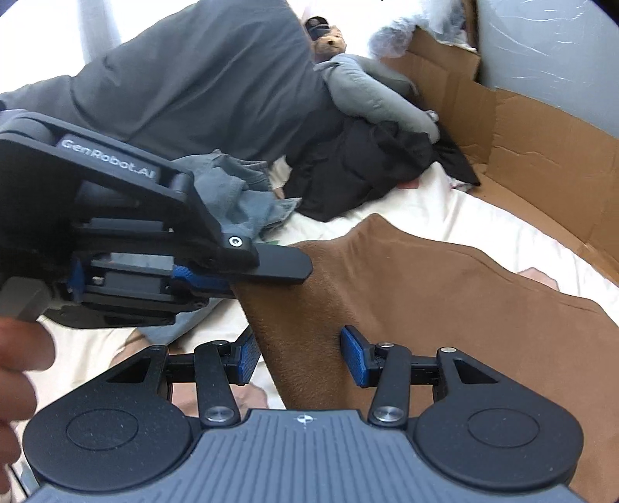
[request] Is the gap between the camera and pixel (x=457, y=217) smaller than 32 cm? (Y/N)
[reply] N
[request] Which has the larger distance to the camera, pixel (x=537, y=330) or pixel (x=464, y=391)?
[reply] pixel (x=537, y=330)
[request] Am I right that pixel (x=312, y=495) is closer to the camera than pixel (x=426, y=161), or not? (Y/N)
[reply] Y
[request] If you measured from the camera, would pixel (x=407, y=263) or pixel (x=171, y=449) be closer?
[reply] pixel (x=171, y=449)
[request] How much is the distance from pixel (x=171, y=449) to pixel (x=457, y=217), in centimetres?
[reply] 46.6
